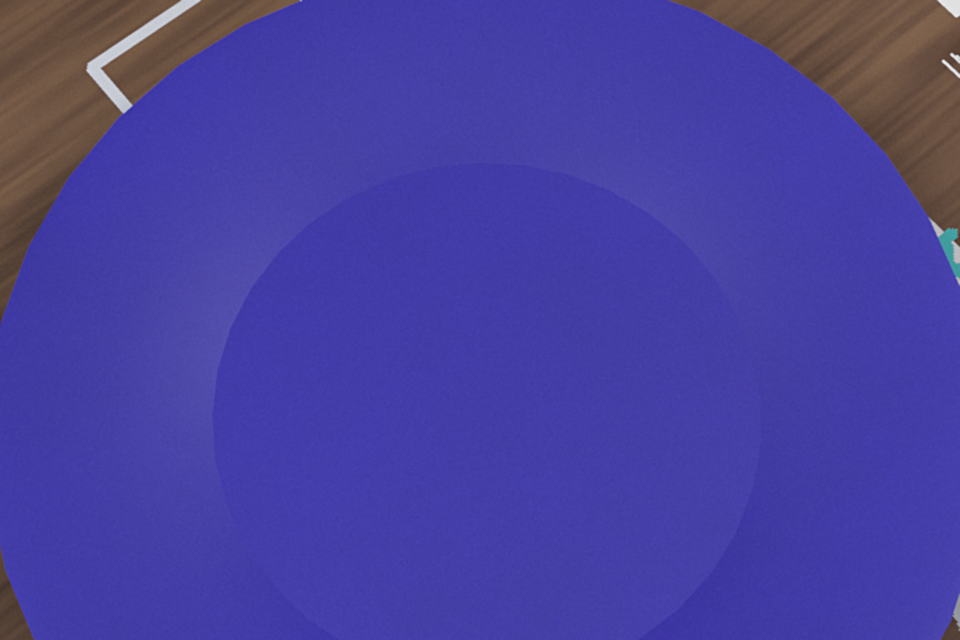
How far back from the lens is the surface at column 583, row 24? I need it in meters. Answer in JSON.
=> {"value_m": 0.347}
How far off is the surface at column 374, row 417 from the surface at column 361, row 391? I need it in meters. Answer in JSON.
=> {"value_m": 0.006}
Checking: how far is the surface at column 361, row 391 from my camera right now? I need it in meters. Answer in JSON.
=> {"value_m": 0.326}
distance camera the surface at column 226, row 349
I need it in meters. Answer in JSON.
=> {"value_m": 0.330}
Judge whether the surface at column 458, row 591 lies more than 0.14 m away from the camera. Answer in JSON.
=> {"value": true}
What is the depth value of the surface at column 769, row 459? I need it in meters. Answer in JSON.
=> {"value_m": 0.321}
